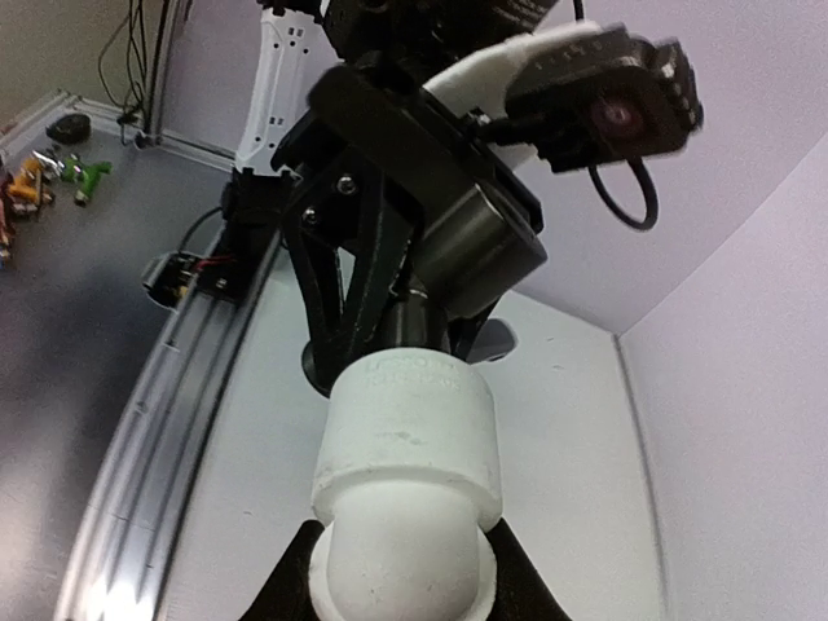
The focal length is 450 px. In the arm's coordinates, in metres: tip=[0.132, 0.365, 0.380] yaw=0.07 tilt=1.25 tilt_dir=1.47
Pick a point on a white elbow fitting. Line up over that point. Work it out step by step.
White elbow fitting: at (406, 481)
Going straight down, the gripper lands at: (414, 534)
Error right in the picture ≈ -0.017 m
Error up in the picture ≈ 0.001 m
Picture right, in the arm's axes = (cos(yaw), sin(yaw)) = (cos(0.07), sin(0.07)) = (0.998, 0.070)
Picture up, in the arm's axes = (-sin(yaw), cos(yaw)) = (-0.070, 0.998)
Move = error right * picture right + error up * picture up = -0.017 * (0.998, 0.070) + 0.001 * (-0.070, 0.998) = (-0.017, 0.000) m
New position = tip + move = (0.132, 0.365) + (-0.017, 0.000) = (0.115, 0.365) m
Length of the move = sqrt((-0.017)^2 + 0.000^2) = 0.017 m
Lined up already (within 0.02 m)? 0.017 < 0.02, so yes
